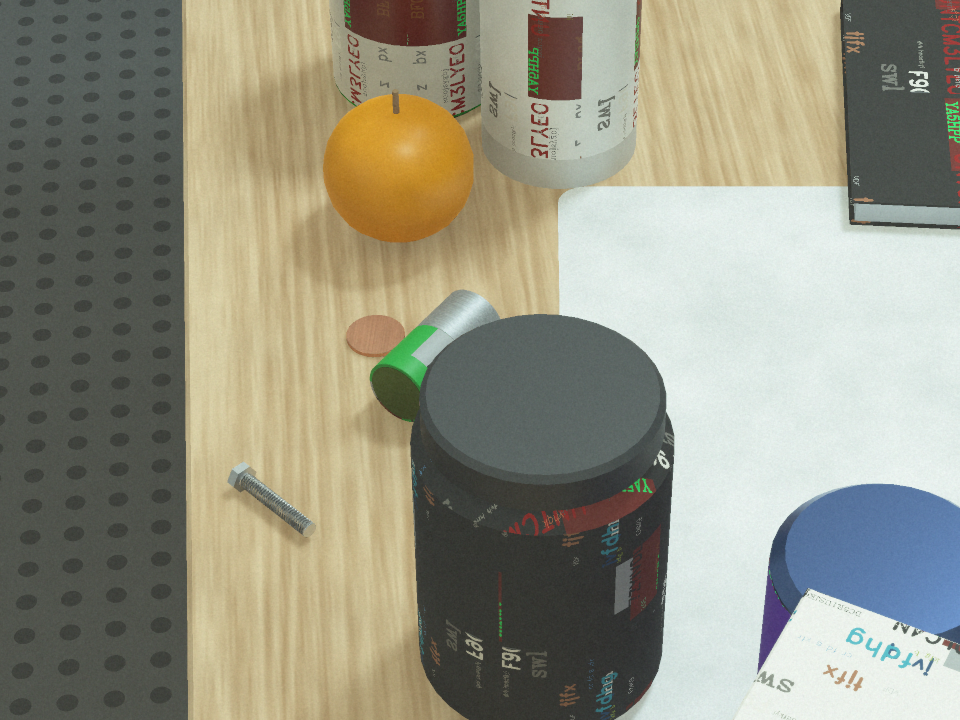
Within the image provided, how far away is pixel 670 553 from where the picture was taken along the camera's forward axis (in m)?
0.826

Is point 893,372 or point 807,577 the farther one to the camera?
point 893,372

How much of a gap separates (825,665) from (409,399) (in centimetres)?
31.9

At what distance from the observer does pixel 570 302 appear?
3.031 ft

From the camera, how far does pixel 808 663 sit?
0.573 metres

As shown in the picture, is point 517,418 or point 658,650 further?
point 658,650

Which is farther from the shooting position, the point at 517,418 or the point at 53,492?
the point at 53,492

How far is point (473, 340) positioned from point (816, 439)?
0.189 m

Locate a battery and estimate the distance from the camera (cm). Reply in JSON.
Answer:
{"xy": [422, 347], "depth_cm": 86.7}

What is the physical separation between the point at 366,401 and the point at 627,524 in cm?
20.2

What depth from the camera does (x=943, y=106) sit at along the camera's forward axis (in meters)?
0.994

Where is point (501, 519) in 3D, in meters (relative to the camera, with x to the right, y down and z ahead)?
(0.006, 0.047, 0.698)

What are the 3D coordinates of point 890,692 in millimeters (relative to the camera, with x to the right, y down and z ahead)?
(98, 79, 566)

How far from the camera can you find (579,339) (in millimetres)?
729

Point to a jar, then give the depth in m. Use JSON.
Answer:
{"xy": [541, 520], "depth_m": 0.696}

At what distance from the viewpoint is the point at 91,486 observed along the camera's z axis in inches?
85.53

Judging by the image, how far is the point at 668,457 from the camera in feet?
2.353

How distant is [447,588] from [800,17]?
430 mm

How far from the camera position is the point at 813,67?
40.81 inches
